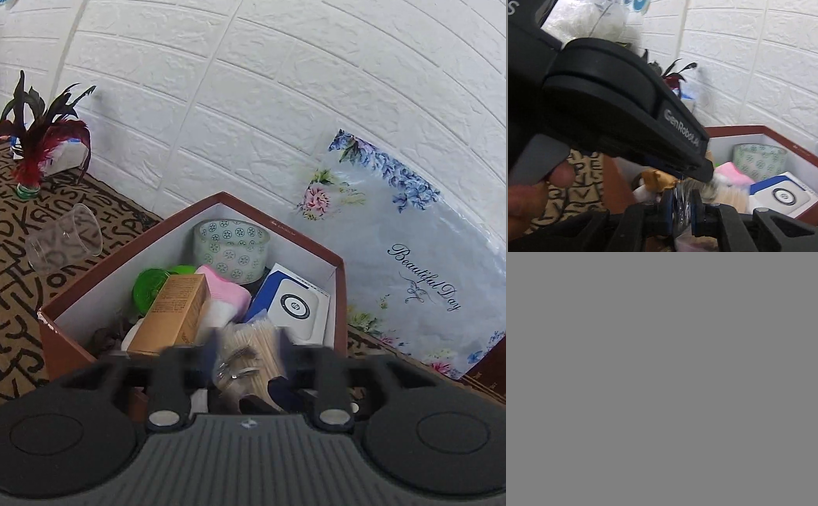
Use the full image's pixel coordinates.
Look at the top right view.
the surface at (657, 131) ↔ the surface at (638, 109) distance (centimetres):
1.2
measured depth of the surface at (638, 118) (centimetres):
7.4
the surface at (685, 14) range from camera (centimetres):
69.6
